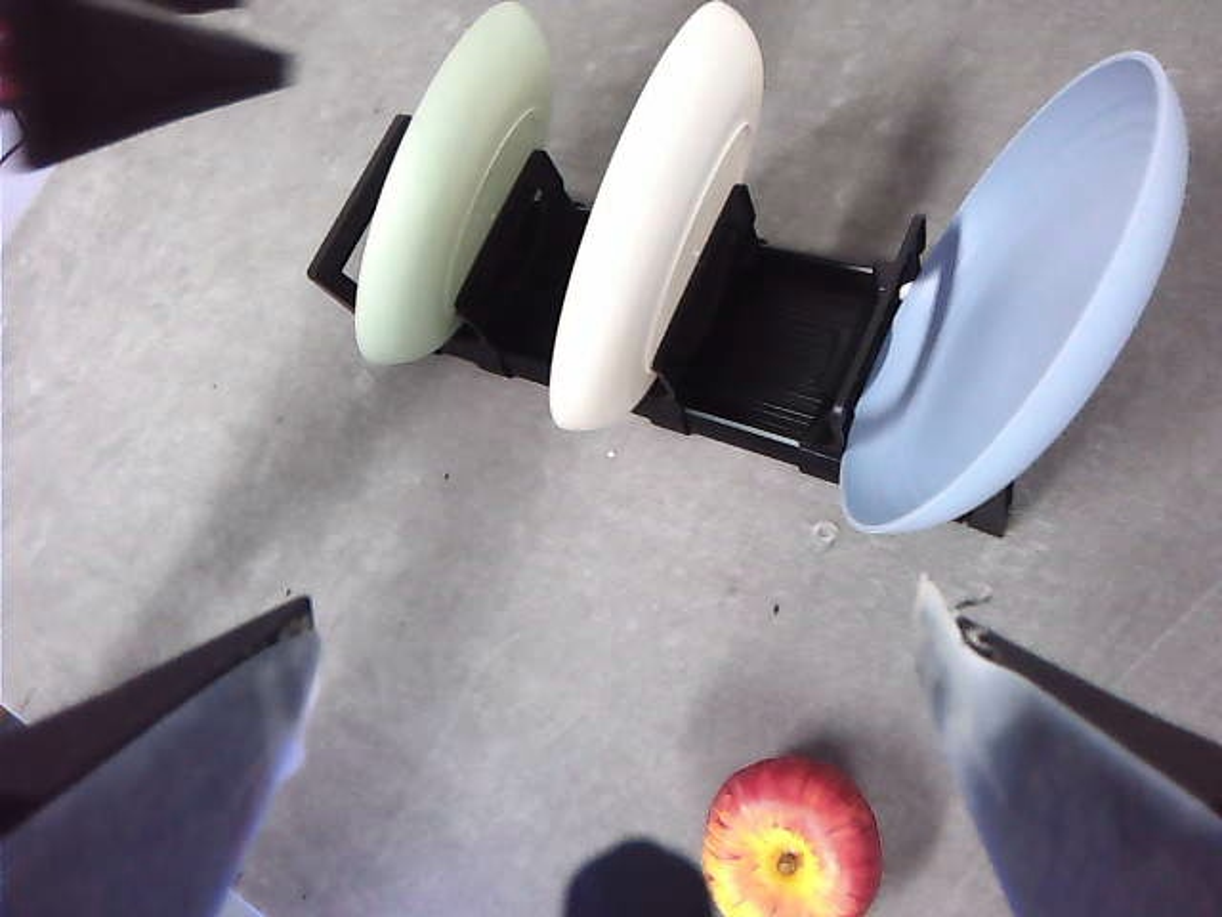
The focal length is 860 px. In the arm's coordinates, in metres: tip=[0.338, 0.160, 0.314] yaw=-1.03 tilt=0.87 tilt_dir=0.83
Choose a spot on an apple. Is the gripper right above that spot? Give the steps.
Apple: at (791, 841)
Going straight down, the gripper lands at: (813, 777)
Error right in the picture ~ -0.011 m
Error up in the picture ~ -0.022 m
Picture right, in the arm's axes = (cos(yaw), sin(yaw)) = (cos(-1.03), sin(-1.03)) = (0.515, -0.857)
Picture up, in the arm's axes = (-sin(yaw), cos(yaw)) = (0.857, 0.515)
Move = error right * picture right + error up * picture up = -0.011 * (0.515, -0.857) + (-0.022) * (0.857, 0.515) = (-0.025, -0.002) m
Target = tip + move = (0.338, 0.160) + (-0.025, -0.002) = (0.313, 0.158) m
Distance to move = sqrt((-0.025)**2 + (-0.002)**2) = 0.025 m
Lined up (within 0.02 m)? 0.025 >= 0.02, so no
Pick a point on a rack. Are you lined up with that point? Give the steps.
Rack: at (776, 344)
Going straight down, the gripper lands at: (813, 777)
Error right in the picture ~ -0.005 m
Error up in the picture ~ 0.223 m
Picture right, in the arm's axes = (cos(yaw), sin(yaw)) = (cos(-1.03), sin(-1.03)) = (0.515, -0.857)
Picture up, in the arm's axes = (-sin(yaw), cos(yaw)) = (0.857, 0.515)
Move = error right * picture right + error up * picture up = -0.005 * (0.515, -0.857) + 0.223 * (0.857, 0.515) = (0.189, 0.119) m
Target = tip + move = (0.338, 0.160) + (0.189, 0.119) = (0.527, 0.279) m
Distance to move = sqrt(0.189**2 + 0.119**2) = 0.223 m
Lined up (within 0.02 m)? 0.223 >= 0.02, so no
